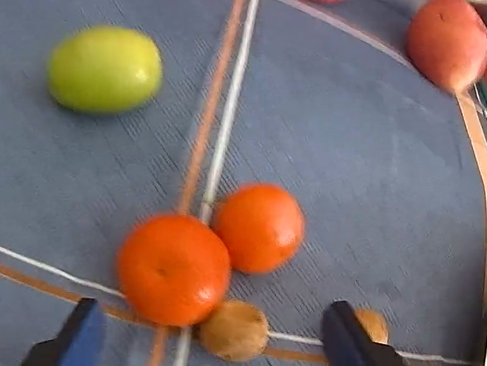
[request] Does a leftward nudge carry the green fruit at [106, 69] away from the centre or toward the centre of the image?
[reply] Away from the centre
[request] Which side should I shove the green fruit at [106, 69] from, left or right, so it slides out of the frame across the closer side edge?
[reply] Right
